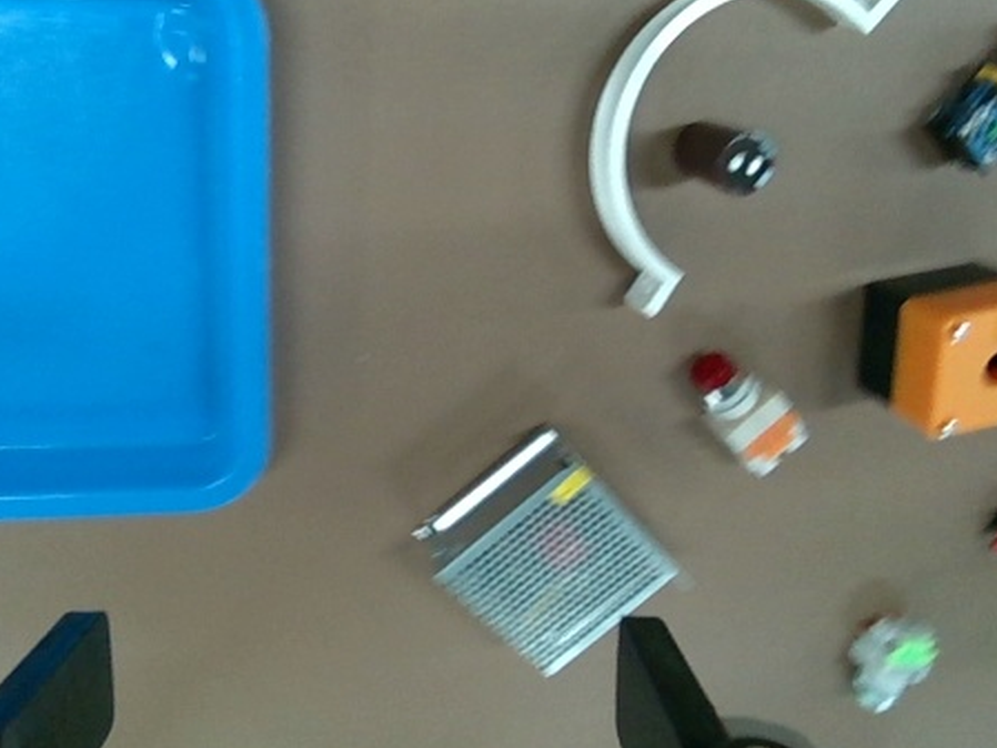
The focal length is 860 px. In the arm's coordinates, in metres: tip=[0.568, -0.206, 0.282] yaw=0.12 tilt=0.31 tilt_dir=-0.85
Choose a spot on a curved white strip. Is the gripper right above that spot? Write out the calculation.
Curved white strip: at (858, 7)
Spot straight below the gripper: (290, 272)
Gap right in the image ~ 0.275 m
Gap up in the image ~ 0.120 m
Image right, in the arm's axes = (cos(yaw), sin(yaw)) = (cos(0.12), sin(0.12)) = (0.993, 0.120)
Image up, in the arm's axes = (-sin(yaw), cos(yaw)) = (-0.120, 0.993)
Move = gap right * image right + gap up * image up = 0.275 * (0.993, 0.120) + 0.120 * (-0.120, 0.993) = (0.259, 0.152) m
Target = tip + move = (0.568, -0.206) + (0.259, 0.152) = (0.827, -0.054) m
Length of the move = sqrt(0.259**2 + 0.152**2) = 0.300 m
Lined up (within 0.02 m)? 0.300 >= 0.02, so no
